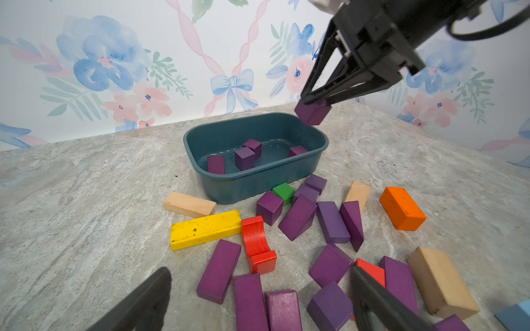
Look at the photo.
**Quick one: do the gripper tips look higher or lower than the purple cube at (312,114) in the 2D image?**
lower

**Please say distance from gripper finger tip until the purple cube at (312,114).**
about 17.3 cm

